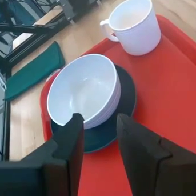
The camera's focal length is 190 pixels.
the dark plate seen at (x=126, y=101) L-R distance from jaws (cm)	right 6
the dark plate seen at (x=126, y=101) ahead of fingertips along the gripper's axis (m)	0.21
